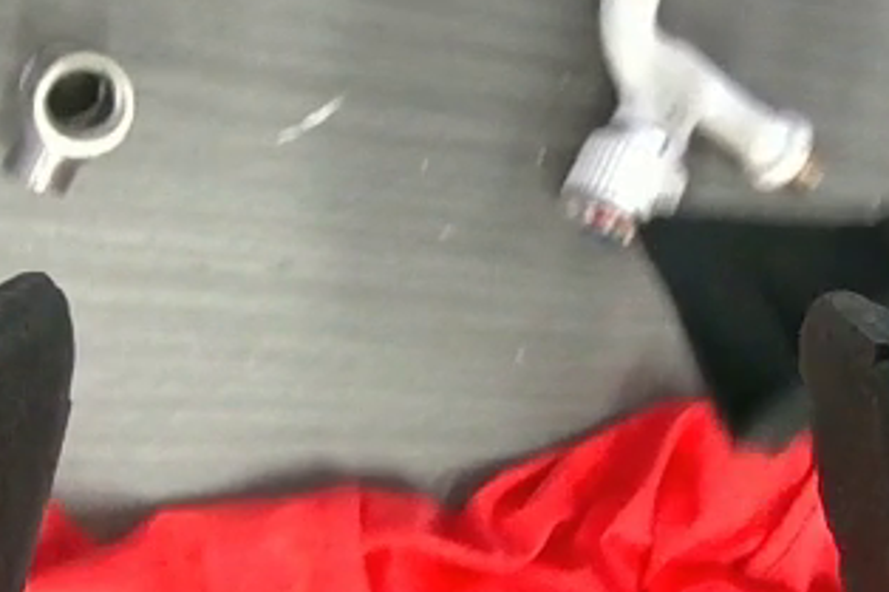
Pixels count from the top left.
Which border of the frame, left or right, lies furthest from the grey fitting?
=> right
Is the grey fitting neither left of the centre nor in the exact middle of the photo?
=> no
